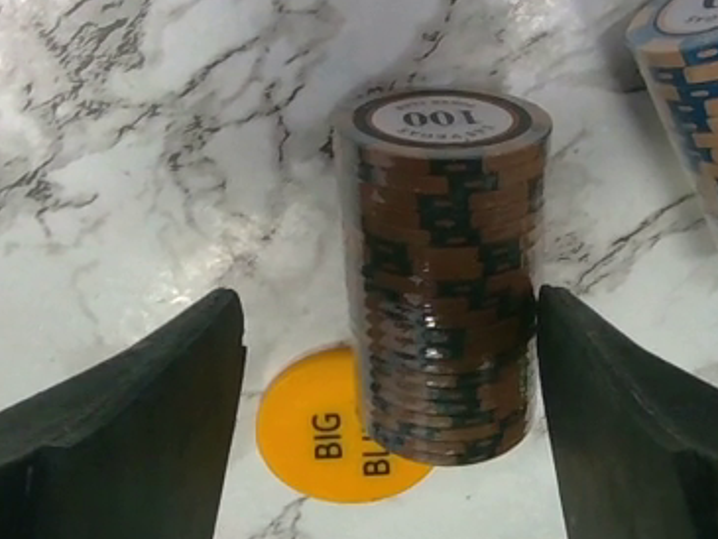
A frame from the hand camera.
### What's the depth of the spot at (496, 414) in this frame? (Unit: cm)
14.6 cm.

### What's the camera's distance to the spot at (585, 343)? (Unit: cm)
10.9 cm.

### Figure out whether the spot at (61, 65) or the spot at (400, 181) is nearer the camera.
The spot at (400, 181).

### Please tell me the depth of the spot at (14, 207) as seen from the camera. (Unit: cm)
17.2 cm.

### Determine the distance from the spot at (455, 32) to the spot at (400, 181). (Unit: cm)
4.4 cm.

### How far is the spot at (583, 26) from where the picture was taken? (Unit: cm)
15.0 cm.

